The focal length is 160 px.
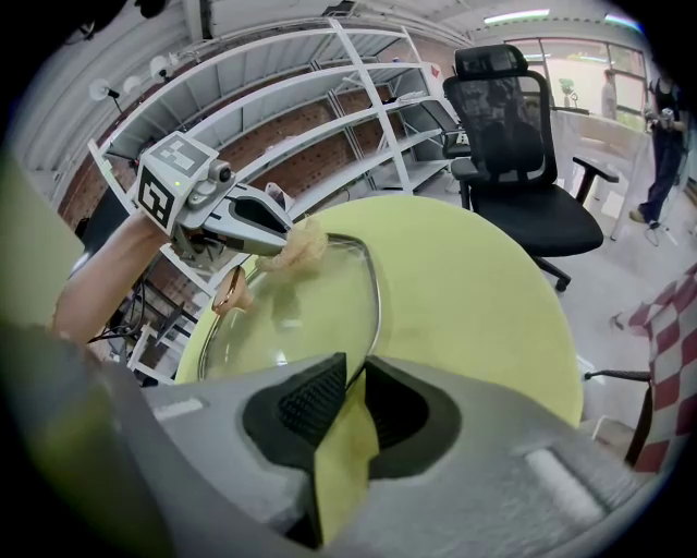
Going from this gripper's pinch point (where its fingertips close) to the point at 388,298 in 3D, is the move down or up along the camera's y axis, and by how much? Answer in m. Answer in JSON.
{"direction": "up", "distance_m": 0.030}

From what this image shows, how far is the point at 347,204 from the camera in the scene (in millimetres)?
351

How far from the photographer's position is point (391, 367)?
0.275ft

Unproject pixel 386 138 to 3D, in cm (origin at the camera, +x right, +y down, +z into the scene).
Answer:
(32.2, -130.6, 133.5)

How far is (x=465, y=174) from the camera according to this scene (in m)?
0.417

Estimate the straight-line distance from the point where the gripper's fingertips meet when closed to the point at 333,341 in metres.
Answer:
0.038

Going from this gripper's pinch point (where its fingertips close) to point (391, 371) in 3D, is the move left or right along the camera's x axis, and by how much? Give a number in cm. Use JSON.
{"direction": "right", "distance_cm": 2.8}

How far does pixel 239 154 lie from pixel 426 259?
75.95 inches

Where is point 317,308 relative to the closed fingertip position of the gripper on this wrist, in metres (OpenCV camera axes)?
(-0.028, -0.017, 0.050)

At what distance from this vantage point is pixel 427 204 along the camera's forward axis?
0.221 m

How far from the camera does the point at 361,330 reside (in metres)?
0.141

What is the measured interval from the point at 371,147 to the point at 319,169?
0.792 metres

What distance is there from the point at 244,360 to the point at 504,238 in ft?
1.068

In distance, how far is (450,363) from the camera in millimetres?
89

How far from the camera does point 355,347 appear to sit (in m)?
0.135

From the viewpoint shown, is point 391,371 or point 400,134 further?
point 400,134

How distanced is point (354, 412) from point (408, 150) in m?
3.040

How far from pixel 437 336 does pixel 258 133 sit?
2.035 meters

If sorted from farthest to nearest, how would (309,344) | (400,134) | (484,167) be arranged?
(400,134)
(484,167)
(309,344)

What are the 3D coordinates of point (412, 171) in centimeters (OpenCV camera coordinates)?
(80.4, -136.9, 196.5)

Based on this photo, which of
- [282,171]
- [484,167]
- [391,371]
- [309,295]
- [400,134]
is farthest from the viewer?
[400,134]

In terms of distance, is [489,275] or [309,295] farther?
[309,295]

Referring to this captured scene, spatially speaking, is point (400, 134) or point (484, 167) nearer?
point (484, 167)

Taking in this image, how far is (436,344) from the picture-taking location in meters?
0.101

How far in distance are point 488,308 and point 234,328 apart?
319mm

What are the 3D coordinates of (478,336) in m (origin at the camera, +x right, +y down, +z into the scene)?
(0.085, 0.043, 0.091)

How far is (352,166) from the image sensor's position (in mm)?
1543
